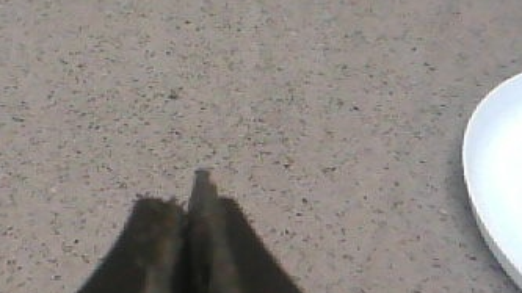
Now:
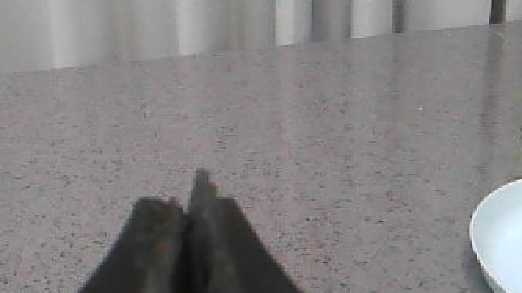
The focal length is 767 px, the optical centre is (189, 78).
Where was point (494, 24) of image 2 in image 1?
out of view
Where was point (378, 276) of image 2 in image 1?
[347, 191]
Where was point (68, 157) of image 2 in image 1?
out of view
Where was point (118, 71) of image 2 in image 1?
out of view
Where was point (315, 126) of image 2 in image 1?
out of view
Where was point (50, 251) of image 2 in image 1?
out of view
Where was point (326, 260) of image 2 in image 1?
[288, 164]
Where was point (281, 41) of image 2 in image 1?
out of view
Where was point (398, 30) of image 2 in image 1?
out of view
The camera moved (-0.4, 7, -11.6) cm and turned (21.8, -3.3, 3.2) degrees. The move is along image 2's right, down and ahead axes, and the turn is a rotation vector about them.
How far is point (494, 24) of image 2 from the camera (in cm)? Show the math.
Match in image 1: out of view, so can't triangulate
Depth by eye ≈ 85.7 cm
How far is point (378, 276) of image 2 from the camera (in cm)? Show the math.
Match in image 1: (347, 191)
Lens distortion: small
Corrected for the turn = (347, 191) rotated by (-21.8, 3.3, -3.2) degrees = (437, 516)
Disparity in y = 516 - 276 = 240 px
Pixels from centre = 516 - 78 = 438 px
Depth = (focal length × move down - pixels from centre × move ahead) / disparity = (767 × 7 - 438 × (-11.6)) / 240 = (5369 - (-5080.8)) / 240 = 10449.8 / 240 = 43.5 cm
